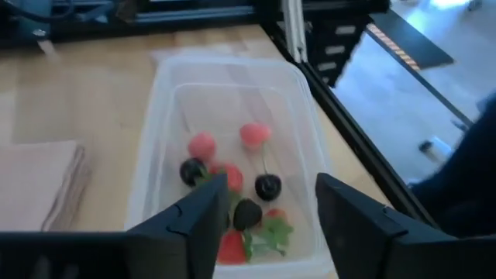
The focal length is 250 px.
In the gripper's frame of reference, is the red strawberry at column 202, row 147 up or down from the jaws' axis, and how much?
It's 32 mm down in the gripper's frame.
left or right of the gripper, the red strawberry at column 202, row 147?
Pretty sure it's left.
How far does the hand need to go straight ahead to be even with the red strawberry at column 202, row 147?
127 mm in the pointing direction.
